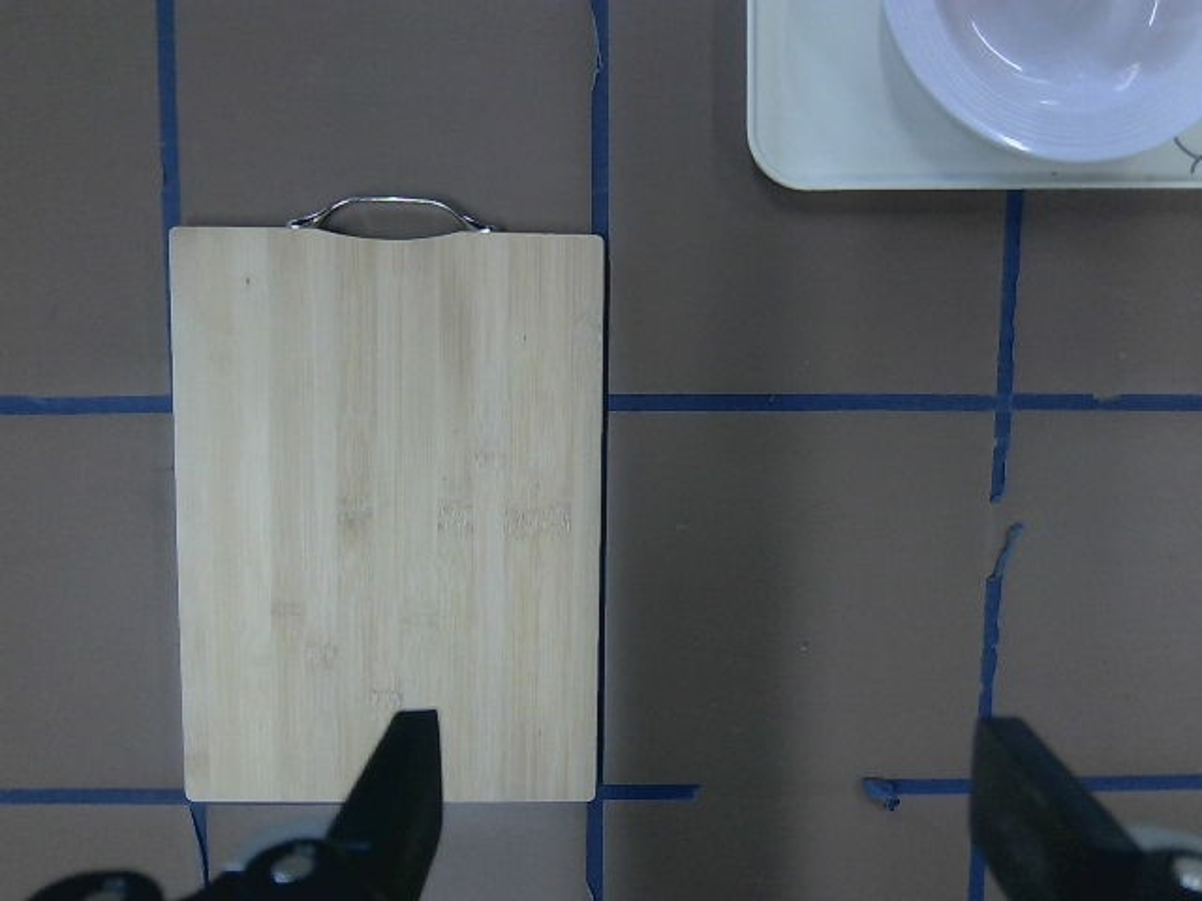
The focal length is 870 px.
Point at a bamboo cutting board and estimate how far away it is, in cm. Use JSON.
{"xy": [389, 398], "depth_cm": 50.3}
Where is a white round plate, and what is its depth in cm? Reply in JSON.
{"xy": [1058, 79], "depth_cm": 49.9}
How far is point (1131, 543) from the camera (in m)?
0.529
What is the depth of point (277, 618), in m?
0.515
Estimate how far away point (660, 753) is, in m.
0.539
